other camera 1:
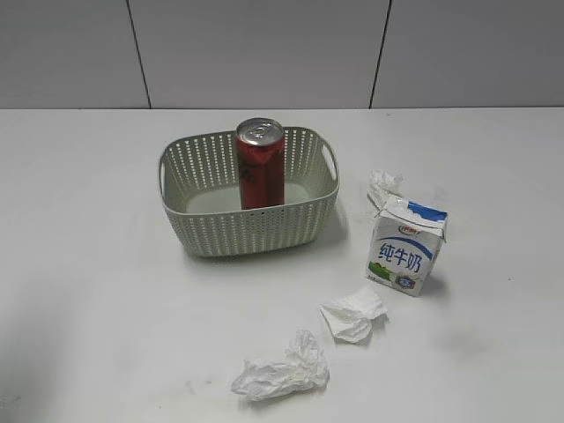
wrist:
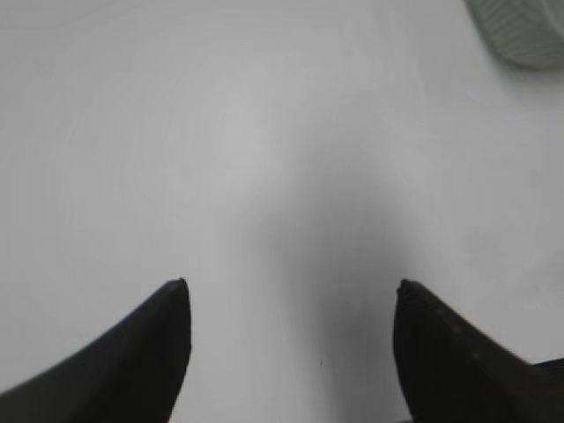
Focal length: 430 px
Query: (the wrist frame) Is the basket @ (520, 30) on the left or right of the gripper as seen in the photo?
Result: right
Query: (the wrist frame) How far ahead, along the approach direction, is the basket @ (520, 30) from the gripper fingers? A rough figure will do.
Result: 181 mm
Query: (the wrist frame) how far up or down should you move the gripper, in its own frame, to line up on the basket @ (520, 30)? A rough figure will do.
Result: 72 mm up
